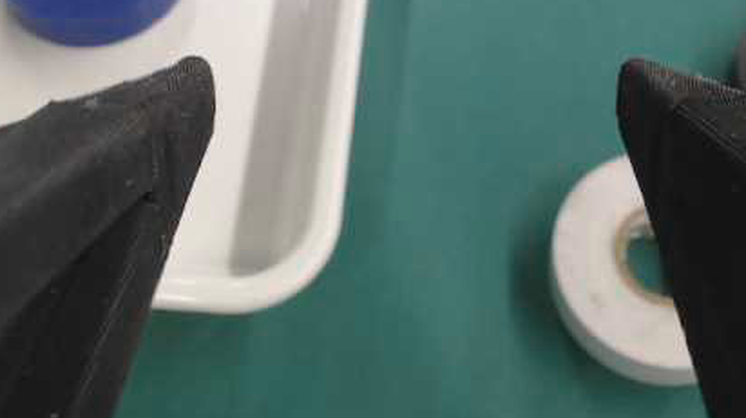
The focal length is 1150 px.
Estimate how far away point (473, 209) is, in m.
0.416
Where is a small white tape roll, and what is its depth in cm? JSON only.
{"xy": [627, 326], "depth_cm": 37.3}
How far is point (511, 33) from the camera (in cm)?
45.6
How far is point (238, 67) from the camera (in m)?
0.448
